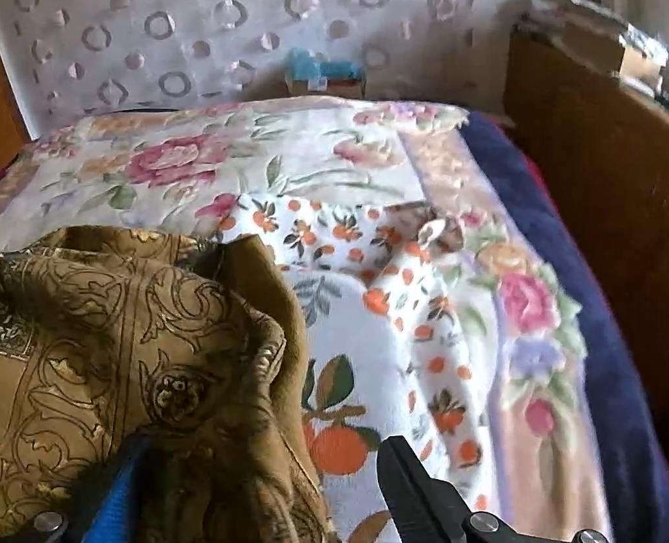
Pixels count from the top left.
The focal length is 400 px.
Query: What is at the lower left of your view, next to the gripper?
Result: A golden-brown patterned cloth
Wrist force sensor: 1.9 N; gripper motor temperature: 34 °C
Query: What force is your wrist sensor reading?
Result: My wrist force sensor reads 1.9 N.
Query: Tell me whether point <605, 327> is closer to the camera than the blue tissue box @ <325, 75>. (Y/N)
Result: Y.
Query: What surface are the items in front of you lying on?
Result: They are lying on a bed covered with a floral bedspread.
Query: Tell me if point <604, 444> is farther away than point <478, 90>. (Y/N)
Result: N.
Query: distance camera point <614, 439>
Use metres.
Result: 0.43 m.
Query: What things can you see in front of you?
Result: Brown patterned cloth, white cloth with orange prints, floral bedding, small blue object, wooden furniture
